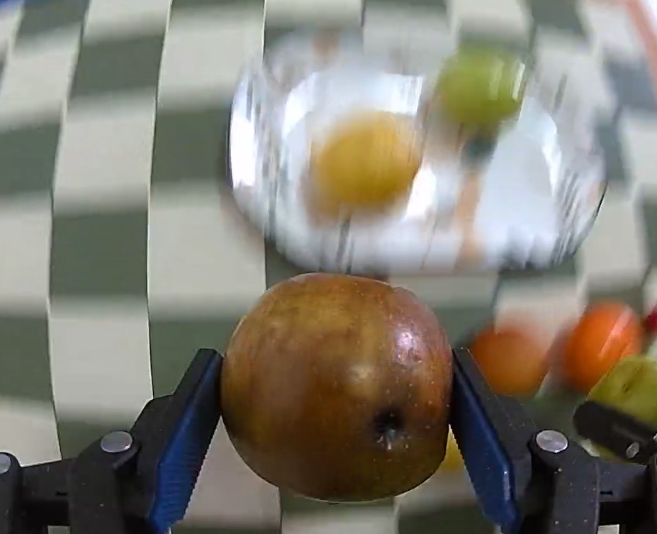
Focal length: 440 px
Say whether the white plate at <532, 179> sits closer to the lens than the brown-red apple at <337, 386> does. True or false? false
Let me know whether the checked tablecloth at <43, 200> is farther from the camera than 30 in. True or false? false
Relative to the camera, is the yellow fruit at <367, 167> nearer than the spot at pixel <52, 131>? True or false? true
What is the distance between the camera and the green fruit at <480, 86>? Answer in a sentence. Measured from the camera, the green fruit at <480, 86> is 26.4 cm away.
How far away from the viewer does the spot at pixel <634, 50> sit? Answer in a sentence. Looking through the camera, the spot at pixel <634, 50> is about 35.3 cm away.
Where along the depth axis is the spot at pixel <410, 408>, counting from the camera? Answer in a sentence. Seen from the camera, the spot at pixel <410, 408> lies at a depth of 9.2 cm.
